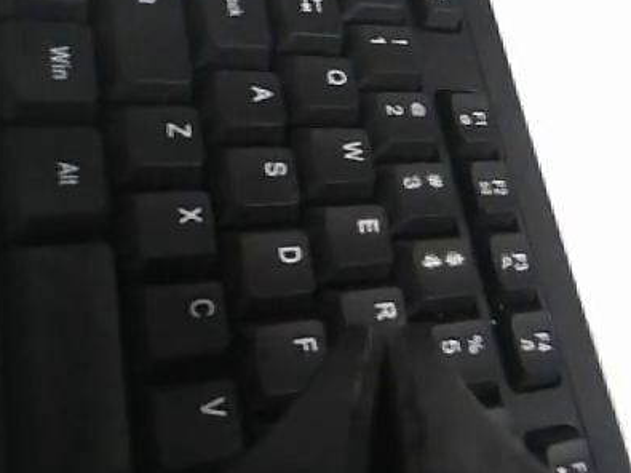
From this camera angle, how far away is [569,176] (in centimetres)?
23.0

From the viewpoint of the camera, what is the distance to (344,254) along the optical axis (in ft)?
0.54

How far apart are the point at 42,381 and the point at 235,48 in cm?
7.9

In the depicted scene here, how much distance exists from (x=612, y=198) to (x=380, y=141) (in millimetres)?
94

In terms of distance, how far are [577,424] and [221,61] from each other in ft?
0.37

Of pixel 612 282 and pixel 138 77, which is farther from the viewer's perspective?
pixel 612 282

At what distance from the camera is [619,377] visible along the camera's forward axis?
0.21 metres

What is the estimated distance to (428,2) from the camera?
19.9 cm

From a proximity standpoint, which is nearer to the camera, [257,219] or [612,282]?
[257,219]

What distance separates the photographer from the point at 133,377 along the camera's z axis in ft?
0.47

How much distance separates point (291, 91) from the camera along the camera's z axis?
175 mm

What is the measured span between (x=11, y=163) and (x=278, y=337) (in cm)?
5.9

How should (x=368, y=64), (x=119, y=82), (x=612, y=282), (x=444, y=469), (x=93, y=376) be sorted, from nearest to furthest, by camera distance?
(x=444, y=469) < (x=93, y=376) < (x=119, y=82) < (x=368, y=64) < (x=612, y=282)

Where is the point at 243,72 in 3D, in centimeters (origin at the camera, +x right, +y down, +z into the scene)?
(-1.6, -3.6, 17.2)

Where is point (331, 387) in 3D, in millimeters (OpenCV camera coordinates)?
(2, 18, 95)

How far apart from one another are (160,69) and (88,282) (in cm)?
4.8

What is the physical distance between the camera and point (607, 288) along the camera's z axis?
22.0 cm

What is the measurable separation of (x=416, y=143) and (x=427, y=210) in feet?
0.06

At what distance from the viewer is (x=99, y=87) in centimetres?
16.1

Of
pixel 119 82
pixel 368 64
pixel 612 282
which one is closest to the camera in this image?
pixel 119 82

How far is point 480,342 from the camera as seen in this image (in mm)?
169

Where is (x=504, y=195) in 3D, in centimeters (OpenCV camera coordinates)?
(4.5, -1.0, 18.5)

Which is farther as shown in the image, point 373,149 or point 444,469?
point 373,149
